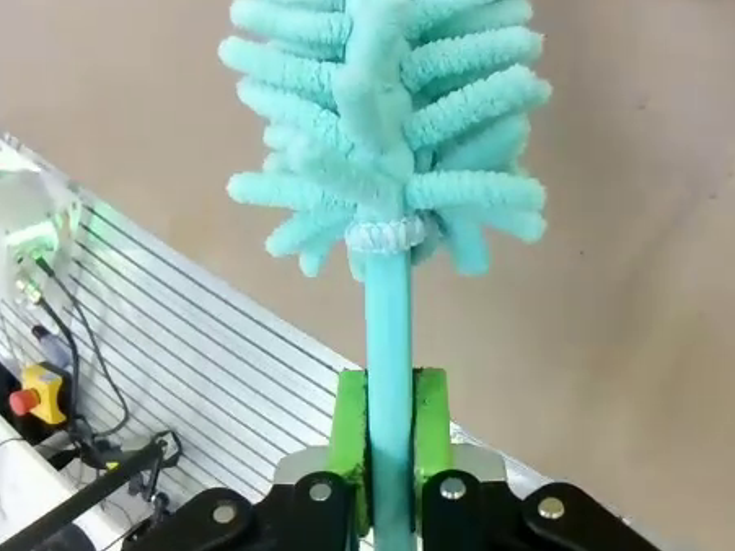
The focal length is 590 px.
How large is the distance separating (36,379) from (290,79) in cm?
93.0

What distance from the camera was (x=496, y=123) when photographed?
105 mm

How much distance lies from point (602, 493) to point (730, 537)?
0.449 ft

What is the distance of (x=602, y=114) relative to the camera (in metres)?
0.386

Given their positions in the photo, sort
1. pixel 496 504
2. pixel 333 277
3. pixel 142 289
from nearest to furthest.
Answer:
pixel 496 504
pixel 333 277
pixel 142 289

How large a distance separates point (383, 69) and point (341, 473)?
0.250 feet

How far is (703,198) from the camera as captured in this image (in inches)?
14.66

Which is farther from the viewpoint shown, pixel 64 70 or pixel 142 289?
pixel 142 289

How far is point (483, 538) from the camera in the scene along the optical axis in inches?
3.61

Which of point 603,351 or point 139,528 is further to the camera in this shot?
point 139,528

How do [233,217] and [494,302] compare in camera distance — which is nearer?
[494,302]

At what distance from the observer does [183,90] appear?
0.508m

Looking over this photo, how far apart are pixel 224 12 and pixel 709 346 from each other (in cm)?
49.0

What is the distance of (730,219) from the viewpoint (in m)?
0.368

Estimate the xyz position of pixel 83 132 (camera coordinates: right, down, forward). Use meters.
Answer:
(-0.304, -0.150, 0.566)

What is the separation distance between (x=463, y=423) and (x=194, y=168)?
331 mm

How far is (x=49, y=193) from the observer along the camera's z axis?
30.89 inches

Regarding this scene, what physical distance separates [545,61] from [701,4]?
0.126 metres

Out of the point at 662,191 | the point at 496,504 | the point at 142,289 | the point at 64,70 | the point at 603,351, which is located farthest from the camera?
the point at 142,289

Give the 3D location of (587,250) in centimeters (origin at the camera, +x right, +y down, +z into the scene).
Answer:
(16.2, -1.8, 41.3)

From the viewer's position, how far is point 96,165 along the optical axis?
0.568m

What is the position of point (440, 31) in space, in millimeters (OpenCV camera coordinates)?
(14, -47, 106)

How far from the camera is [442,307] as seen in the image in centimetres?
46.7
